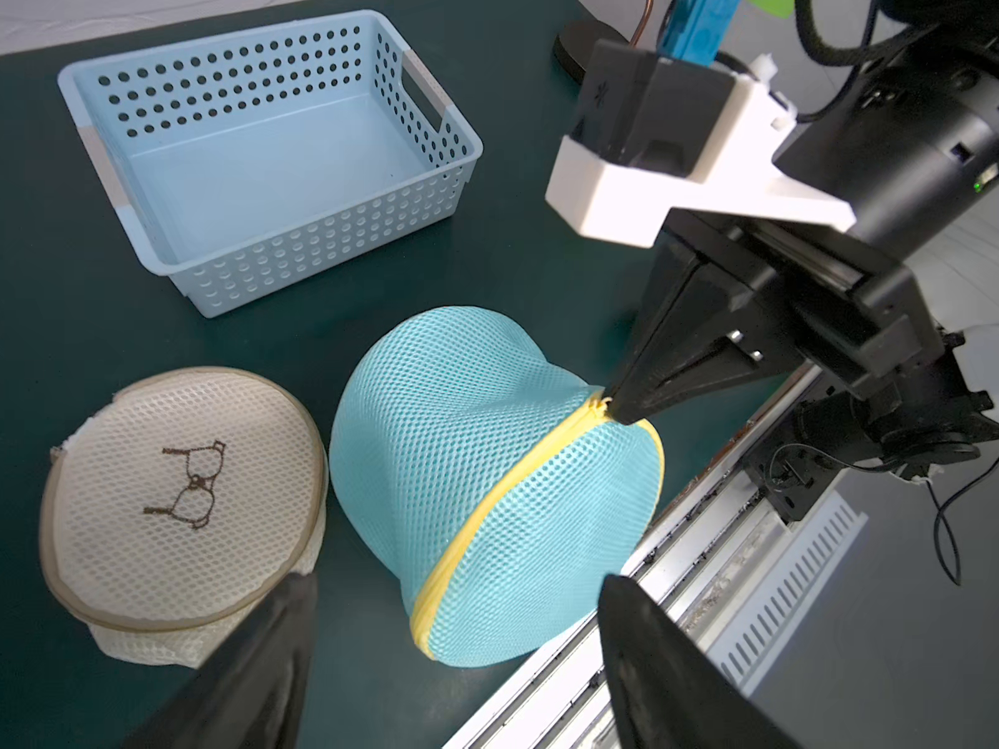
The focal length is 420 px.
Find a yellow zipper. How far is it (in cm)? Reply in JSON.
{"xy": [586, 417], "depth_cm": 18.7}
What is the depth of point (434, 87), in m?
0.412
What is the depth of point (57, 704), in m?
0.258
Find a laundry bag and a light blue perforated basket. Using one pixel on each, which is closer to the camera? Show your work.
Laundry bag: at (499, 490), depth ≈ 17.4 cm
Light blue perforated basket: at (283, 144), depth ≈ 44.8 cm
Compare the depths: 17.4 < 44.8
Closer to the camera: laundry bag
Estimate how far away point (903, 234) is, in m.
0.143
